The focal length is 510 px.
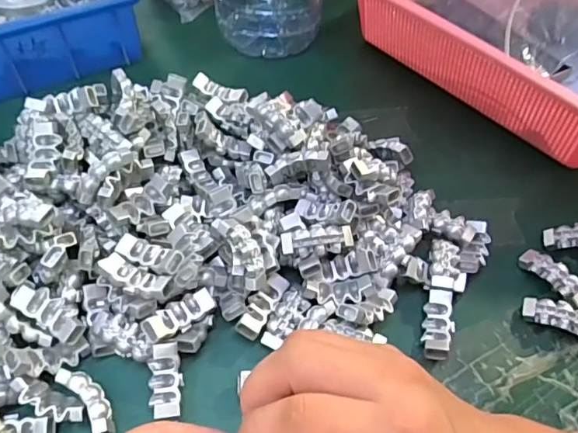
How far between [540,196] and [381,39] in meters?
0.204

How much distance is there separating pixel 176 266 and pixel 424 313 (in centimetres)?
16.7

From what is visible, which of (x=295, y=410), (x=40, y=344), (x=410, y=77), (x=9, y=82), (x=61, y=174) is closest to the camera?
(x=295, y=410)

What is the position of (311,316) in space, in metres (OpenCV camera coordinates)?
(0.015, 0.065, 0.330)

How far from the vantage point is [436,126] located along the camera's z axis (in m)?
0.454

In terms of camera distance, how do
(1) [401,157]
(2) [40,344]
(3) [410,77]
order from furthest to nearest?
(3) [410,77]
(1) [401,157]
(2) [40,344]

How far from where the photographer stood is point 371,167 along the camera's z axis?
14.42 inches

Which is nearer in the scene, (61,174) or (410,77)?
(61,174)

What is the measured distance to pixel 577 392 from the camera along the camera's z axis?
321mm

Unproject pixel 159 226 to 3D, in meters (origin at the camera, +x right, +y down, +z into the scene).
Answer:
(-0.089, 0.007, 0.354)

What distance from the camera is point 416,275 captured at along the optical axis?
35.4cm

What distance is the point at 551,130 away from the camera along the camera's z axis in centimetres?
40.4

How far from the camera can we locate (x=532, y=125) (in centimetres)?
41.7

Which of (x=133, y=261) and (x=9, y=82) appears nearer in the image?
(x=133, y=261)

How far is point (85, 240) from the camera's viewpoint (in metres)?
0.334

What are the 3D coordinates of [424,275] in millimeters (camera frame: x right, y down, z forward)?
(93, 41, 352)

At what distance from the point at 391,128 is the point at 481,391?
0.230 metres

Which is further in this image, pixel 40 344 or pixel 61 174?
pixel 61 174

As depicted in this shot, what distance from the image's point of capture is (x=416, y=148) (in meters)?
0.439

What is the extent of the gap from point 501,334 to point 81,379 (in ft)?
0.877

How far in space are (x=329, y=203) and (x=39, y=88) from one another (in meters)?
0.294

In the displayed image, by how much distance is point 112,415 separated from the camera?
30.0cm

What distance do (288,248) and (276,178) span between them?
0.186ft
